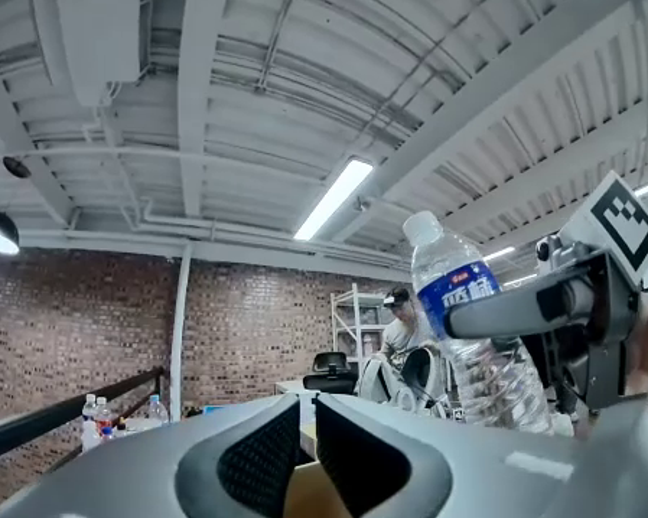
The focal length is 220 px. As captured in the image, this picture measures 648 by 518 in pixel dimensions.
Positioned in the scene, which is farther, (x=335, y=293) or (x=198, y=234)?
(x=335, y=293)

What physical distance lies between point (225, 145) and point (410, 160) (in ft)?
5.47

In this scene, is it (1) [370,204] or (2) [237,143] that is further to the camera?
(1) [370,204]

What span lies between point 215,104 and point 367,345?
3060 mm

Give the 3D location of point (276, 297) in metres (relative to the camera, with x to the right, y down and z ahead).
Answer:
(-0.660, 0.536, 2.935)

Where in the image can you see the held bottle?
[484, 375]

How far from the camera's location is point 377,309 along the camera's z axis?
3.57 metres

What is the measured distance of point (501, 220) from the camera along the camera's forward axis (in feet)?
10.54

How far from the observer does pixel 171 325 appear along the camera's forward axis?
214.3cm

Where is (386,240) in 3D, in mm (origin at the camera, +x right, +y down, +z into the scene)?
(1091, -341, 3818)

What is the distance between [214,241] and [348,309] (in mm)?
2234

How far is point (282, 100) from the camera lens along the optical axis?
151.0 centimetres

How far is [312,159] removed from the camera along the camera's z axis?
2109 millimetres

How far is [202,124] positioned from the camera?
151.7 cm

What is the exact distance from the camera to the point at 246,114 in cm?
157.9

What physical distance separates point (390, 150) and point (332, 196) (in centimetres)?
86.9

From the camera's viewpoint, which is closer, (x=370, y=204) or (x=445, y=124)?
(x=445, y=124)

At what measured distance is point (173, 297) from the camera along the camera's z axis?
2.28 metres
